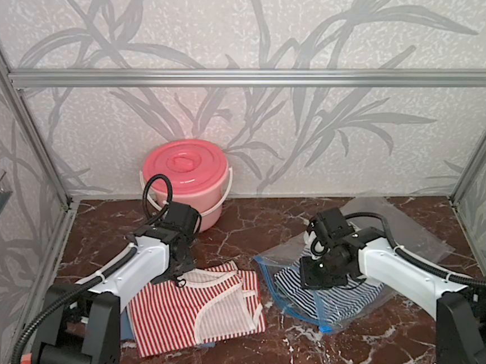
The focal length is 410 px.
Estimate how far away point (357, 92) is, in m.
1.017
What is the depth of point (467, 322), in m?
0.512
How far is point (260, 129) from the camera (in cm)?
109.9
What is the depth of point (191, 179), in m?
1.012
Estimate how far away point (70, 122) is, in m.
1.072
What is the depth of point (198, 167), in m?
1.037
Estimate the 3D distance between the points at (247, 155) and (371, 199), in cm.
39.1
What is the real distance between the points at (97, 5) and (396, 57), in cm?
66.7
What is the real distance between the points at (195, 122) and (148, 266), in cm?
55.6
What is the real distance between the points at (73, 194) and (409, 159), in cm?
100.1
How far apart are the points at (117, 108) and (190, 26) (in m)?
0.290
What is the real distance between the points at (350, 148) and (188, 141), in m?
0.447
